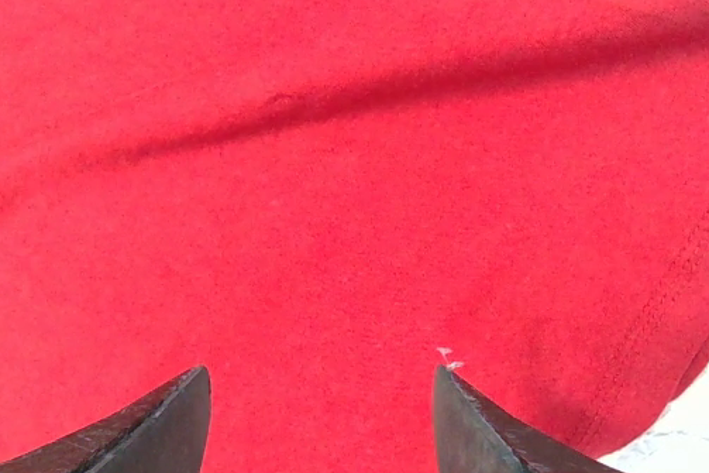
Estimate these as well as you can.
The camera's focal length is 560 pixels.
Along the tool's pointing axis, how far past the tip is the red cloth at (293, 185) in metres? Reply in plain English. The approach-axis offset between the TCP and the red cloth is 0.120 metres.
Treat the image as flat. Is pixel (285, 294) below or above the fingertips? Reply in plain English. In the image, pixel (285, 294) is above the fingertips.
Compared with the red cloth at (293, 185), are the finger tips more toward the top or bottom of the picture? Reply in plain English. The finger tips are closer to the bottom edge than the red cloth at (293, 185).
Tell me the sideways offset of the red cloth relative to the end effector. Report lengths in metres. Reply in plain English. Lining my fingers up with the red cloth takes a sideways move of 0.015 metres left.
